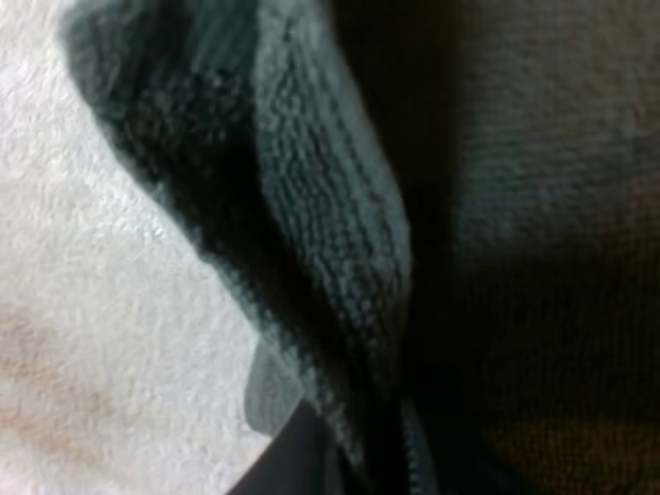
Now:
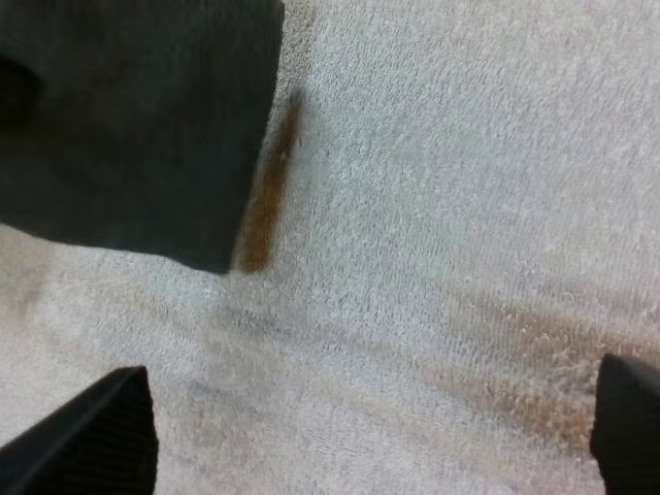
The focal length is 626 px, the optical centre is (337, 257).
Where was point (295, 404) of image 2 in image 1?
out of view
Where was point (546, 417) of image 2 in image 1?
out of view
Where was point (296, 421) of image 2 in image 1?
out of view
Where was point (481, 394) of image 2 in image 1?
out of view
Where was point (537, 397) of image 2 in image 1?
out of view
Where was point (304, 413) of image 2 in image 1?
out of view
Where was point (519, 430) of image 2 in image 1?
out of view
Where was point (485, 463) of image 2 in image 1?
out of view
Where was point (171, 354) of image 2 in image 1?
out of view
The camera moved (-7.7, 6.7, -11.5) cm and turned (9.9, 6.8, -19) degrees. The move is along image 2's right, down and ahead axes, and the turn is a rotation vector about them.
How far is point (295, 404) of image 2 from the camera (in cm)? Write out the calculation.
Match in image 1: out of view, so can't triangulate
Depth ≈ 33.0 cm
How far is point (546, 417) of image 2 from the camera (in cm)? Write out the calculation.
Match in image 1: out of view, so can't triangulate
Depth ≈ 27.5 cm
